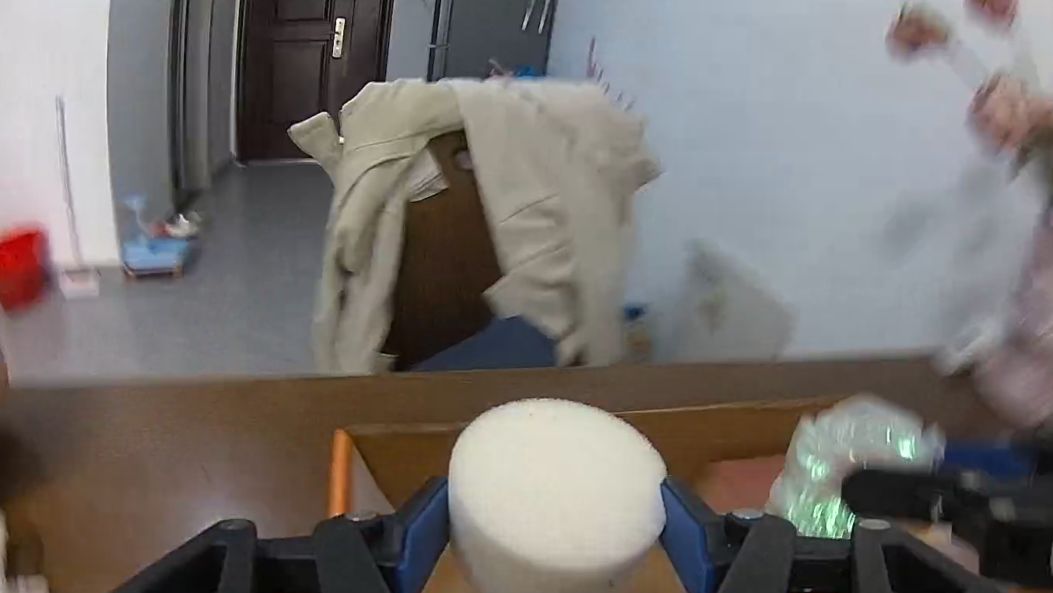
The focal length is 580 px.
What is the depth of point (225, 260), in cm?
235.3
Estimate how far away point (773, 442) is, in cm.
37.2
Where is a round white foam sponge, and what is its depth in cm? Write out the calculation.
Position in the image: (583, 507)
Edge pixels: (449, 509), (662, 509)
Span in the image = 662 - 449 = 213 px
True span ~ 4.8 cm
Depth = focal length * true span / span in the image = 580 * 4.8 / 213 = 13.1 cm
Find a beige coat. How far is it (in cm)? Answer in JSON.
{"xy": [561, 163], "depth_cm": 91.5}
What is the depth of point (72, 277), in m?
1.904
